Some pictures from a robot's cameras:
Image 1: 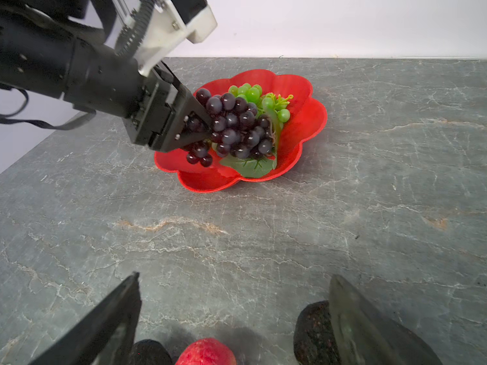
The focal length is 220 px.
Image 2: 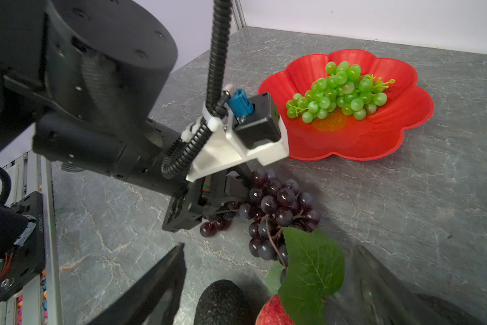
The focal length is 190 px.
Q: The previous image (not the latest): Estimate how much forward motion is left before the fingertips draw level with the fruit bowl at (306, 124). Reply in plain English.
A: Around 0.234 m forward.
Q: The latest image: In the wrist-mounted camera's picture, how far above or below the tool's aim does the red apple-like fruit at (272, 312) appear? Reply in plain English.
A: 0.096 m down in the wrist view.
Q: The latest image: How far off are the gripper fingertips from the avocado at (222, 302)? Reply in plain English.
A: 0.115 m away.
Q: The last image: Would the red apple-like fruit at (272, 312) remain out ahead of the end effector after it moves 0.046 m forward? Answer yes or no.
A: no
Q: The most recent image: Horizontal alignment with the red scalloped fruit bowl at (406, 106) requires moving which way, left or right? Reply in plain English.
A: Right, I think.
